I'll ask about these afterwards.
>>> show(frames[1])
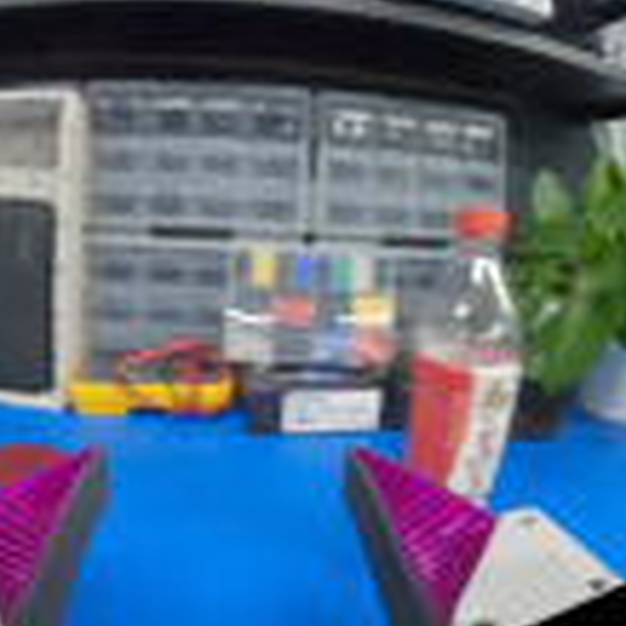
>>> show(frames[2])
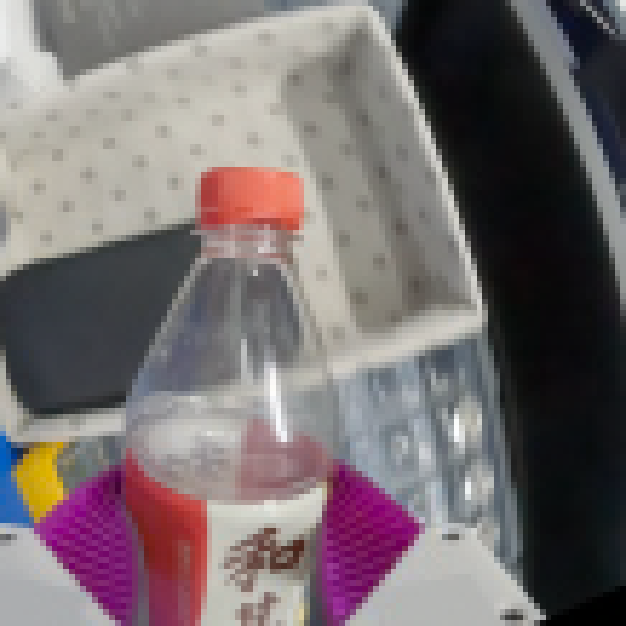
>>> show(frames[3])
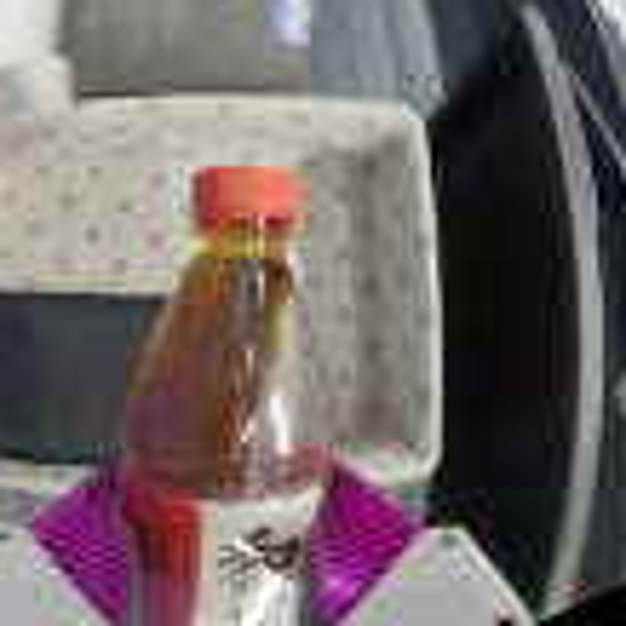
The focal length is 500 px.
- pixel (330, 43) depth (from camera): 0.59 metres.
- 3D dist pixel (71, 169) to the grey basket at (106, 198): 0.04 metres.
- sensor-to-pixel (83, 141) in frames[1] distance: 0.50 metres.
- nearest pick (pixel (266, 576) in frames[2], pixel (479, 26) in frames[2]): Pixel (266, 576) in frames[2].
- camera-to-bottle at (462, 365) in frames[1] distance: 0.26 metres.
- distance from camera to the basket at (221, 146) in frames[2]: 0.39 metres.
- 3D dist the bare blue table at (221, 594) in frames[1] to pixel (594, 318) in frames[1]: 0.40 metres.
